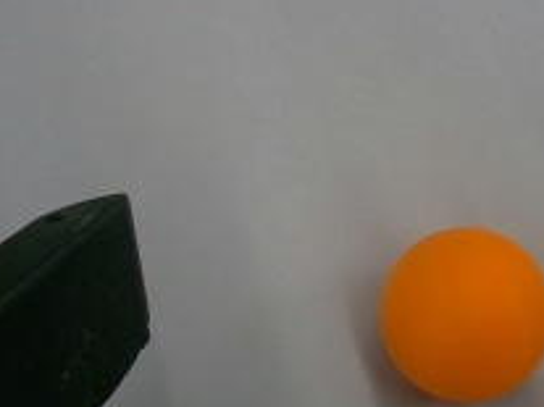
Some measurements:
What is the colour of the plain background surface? Light grey
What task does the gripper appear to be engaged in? Possibly reaching for a ball
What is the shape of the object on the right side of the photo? Round, like a sphere
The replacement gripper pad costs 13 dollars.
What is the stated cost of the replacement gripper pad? The replacement gripper pad costs 13 dollars.
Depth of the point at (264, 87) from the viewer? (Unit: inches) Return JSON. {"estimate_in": 7.3}
